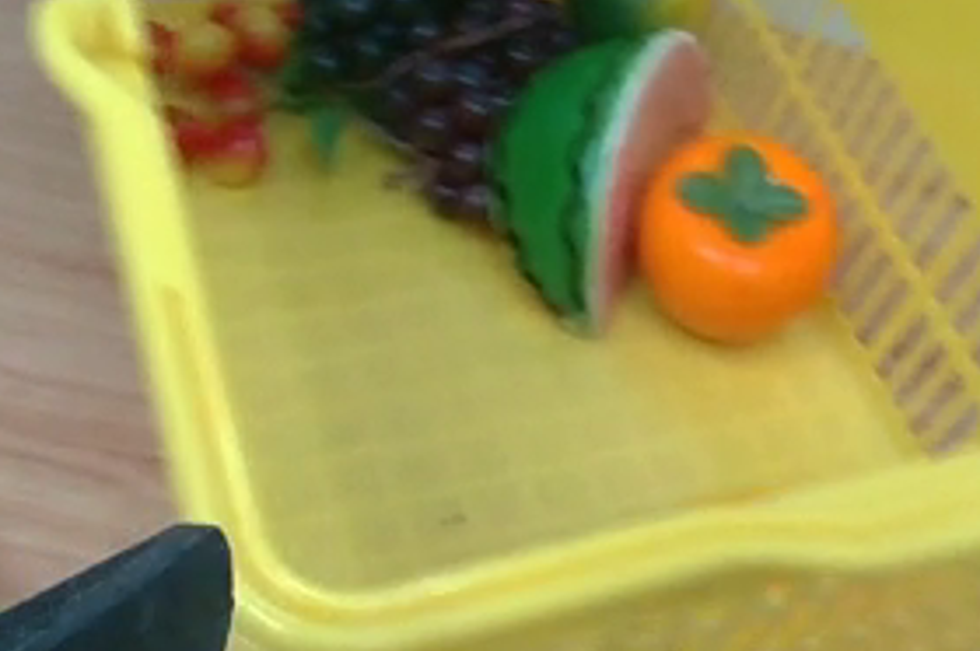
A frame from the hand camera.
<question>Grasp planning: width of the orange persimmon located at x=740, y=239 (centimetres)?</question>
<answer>7.9 centimetres</answer>
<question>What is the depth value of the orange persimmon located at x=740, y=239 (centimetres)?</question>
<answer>52.7 centimetres</answer>
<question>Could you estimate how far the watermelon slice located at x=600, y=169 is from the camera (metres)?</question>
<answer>0.527 metres</answer>
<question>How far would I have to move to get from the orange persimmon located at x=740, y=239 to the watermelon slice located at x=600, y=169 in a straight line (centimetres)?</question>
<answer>6.0 centimetres</answer>
